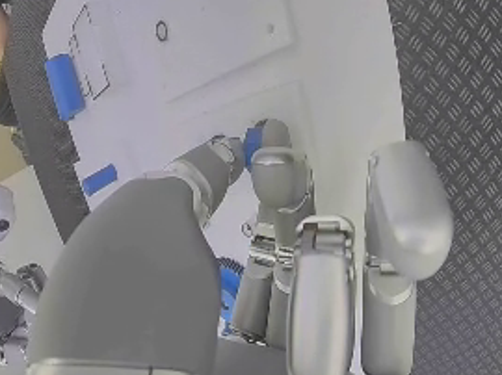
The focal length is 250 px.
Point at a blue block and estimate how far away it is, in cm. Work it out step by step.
Location: (60, 69)
Edge pixels: (56, 55), (73, 116)
Size in pixels = sqrt((73 - 56)^2 + (116 - 55)^2) = 63 px
Real size ≈ 6.3 cm
Distance = focal length * real size / size in pixels = 250 * 6.3 / 63 = 25.0 cm
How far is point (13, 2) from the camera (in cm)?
35.2
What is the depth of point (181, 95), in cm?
17.8
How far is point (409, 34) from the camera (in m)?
0.094
